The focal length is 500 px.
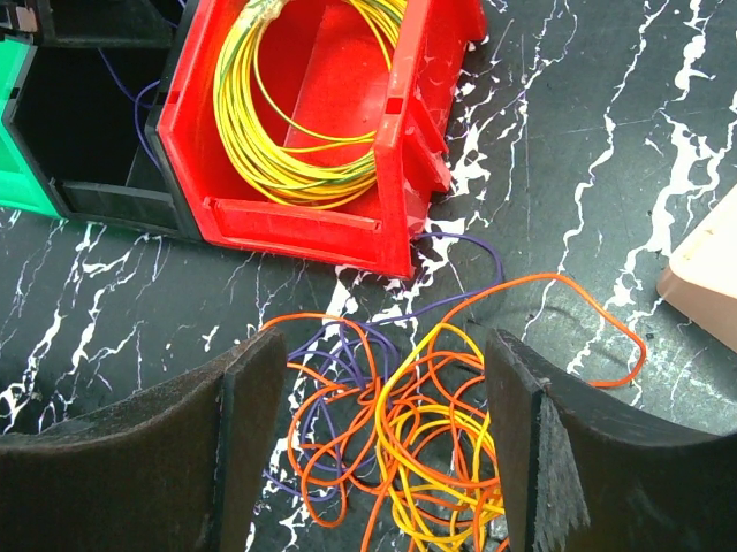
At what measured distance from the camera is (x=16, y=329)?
37.3cm

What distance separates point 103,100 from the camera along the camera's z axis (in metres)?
0.331

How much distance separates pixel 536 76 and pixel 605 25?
4.2cm

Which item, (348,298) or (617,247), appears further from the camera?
(348,298)

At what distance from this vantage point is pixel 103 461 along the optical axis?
0.062 metres

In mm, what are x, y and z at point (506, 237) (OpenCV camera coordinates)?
(68, -19, 241)

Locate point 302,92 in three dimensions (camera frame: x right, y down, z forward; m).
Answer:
(-0.039, -0.111, 0.307)

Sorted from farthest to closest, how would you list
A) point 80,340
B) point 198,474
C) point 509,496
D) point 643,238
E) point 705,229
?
point 80,340, point 643,238, point 705,229, point 509,496, point 198,474

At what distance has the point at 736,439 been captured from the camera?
0.125 feet

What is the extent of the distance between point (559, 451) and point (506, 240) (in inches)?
6.84

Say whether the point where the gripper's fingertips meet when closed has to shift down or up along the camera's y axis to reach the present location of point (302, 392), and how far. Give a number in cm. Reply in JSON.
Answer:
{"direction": "down", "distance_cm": 4.3}

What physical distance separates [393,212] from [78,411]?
0.255 m

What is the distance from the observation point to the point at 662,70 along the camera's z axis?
8.98 inches

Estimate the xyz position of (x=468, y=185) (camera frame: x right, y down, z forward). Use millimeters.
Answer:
(52, -47, 256)

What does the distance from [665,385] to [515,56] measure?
7.14 inches

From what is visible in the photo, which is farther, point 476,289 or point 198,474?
point 476,289

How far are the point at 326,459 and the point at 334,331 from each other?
6.5cm

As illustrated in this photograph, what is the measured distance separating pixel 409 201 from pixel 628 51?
136mm

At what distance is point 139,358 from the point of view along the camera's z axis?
318mm

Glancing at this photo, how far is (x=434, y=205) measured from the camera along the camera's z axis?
260mm

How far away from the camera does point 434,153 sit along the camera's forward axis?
230 mm

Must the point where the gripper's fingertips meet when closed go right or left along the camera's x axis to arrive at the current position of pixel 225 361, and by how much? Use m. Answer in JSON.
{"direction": "left", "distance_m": 0.036}

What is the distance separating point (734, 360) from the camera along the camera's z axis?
0.620 ft

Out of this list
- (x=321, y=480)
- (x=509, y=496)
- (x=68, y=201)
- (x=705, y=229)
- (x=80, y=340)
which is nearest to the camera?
(x=509, y=496)

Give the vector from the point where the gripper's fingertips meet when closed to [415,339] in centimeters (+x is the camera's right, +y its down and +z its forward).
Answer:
(2.0, 1.3, 9.8)

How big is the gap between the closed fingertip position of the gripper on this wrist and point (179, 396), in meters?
0.068

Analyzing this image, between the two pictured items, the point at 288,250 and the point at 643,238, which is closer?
the point at 643,238
